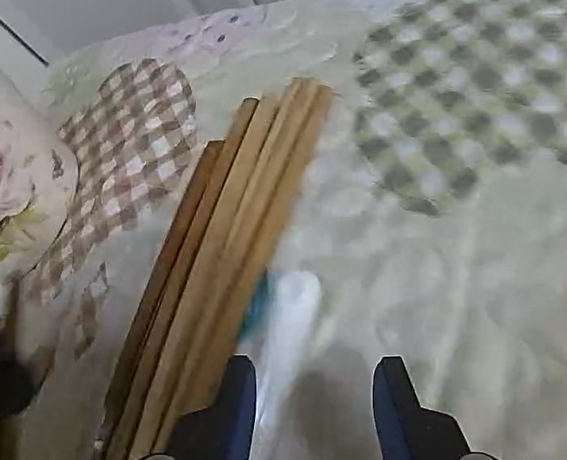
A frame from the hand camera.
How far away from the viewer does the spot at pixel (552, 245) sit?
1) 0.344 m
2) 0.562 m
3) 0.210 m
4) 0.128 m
4)

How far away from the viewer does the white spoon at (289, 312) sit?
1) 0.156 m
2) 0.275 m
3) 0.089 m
1)

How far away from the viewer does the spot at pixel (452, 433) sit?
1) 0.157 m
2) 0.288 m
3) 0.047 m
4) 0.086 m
4)

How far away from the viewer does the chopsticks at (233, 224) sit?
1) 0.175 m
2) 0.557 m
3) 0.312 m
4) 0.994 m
1)

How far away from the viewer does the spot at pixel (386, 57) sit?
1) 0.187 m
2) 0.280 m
1)

